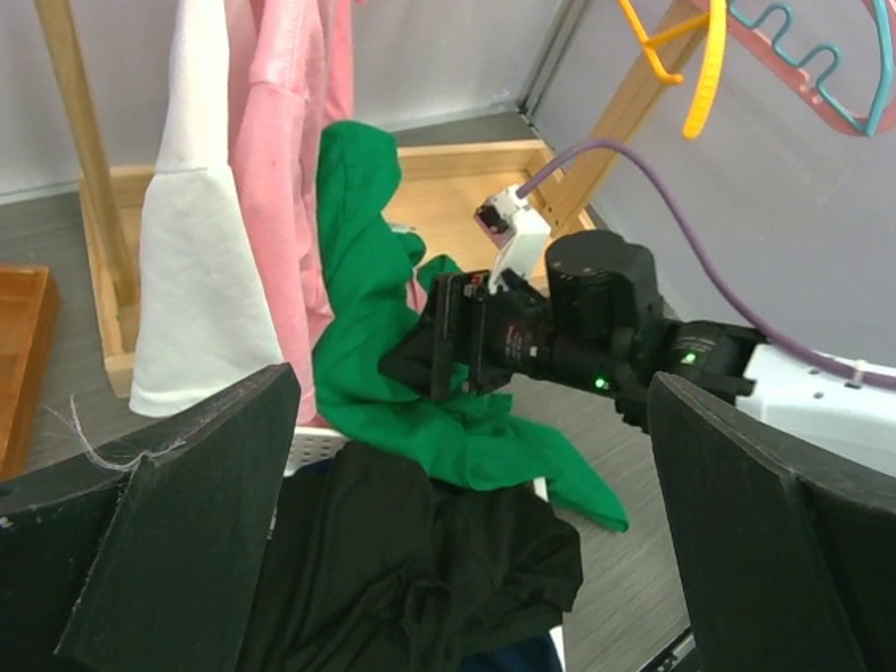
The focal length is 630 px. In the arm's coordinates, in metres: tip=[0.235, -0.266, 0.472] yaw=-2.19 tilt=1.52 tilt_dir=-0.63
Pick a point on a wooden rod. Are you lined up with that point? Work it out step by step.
Wooden rod: at (69, 59)
Going straight down, the gripper lands at: (322, 624)
Error right in the picture ≈ -0.213 m
Error up in the picture ≈ 0.267 m
Picture right, in the arm's axes = (cos(yaw), sin(yaw)) = (cos(-2.19), sin(-2.19)) = (-0.580, -0.814)
Picture up, in the arm's axes = (-sin(yaw), cos(yaw)) = (0.814, -0.580)
Move = error right · picture right + error up · picture up = -0.213 · (-0.580, -0.814) + 0.267 · (0.814, -0.580) = (0.341, 0.019) m
New position = tip + move = (0.235, -0.266) + (0.341, 0.019) = (0.576, -0.247) m
Length of the move = √(0.341² + 0.019²) = 0.342 m
Lined up (within 0.02 m)? 0.342 ≥ 0.02, so no
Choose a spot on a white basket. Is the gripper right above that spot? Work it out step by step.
White basket: at (315, 445)
Going straight down, the gripper lands at: (322, 624)
Error right in the picture ≈ -0.022 m
Error up in the picture ≈ 0.144 m
Picture right, in the arm's axes = (cos(yaw), sin(yaw)) = (cos(-2.19), sin(-2.19)) = (-0.580, -0.814)
Picture up, in the arm's axes = (-sin(yaw), cos(yaw)) = (0.814, -0.580)
Move = error right · picture right + error up · picture up = -0.022 · (-0.580, -0.814) + 0.144 · (0.814, -0.580) = (0.130, -0.066) m
New position = tip + move = (0.235, -0.266) + (0.130, -0.066) = (0.365, -0.332) m
Length of the move = √(0.130² + (-0.066)²) = 0.146 m
Lined up (within 0.02 m)? 0.146 ≥ 0.02, so no
